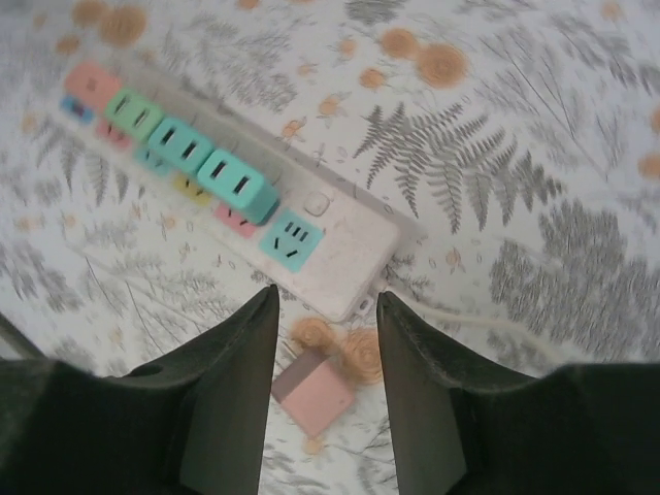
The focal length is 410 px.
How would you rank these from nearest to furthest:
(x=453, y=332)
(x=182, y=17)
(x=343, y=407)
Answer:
(x=343, y=407), (x=453, y=332), (x=182, y=17)

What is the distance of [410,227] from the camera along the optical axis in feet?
0.994

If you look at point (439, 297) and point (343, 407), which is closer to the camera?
point (343, 407)

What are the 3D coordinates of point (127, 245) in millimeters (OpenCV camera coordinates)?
(-165, 0, 325)

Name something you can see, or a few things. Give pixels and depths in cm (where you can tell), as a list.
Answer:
- strip (345, 248): 27.4 cm
- white cable (496, 322)

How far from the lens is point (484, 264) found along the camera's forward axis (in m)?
0.291

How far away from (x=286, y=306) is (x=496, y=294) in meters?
0.151

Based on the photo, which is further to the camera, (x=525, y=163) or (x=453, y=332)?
(x=525, y=163)

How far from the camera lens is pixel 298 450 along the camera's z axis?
0.912 ft

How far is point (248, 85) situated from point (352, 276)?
0.195m

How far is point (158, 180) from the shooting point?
301mm

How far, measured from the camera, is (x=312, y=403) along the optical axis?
0.257 m

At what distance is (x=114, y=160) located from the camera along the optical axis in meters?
0.310

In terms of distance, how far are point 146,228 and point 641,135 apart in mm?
387

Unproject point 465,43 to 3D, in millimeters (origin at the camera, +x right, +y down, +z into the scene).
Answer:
(110, -166, 331)

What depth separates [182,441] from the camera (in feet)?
0.191

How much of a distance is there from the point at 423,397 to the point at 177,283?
0.276 meters

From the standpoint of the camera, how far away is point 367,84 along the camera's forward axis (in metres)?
0.333
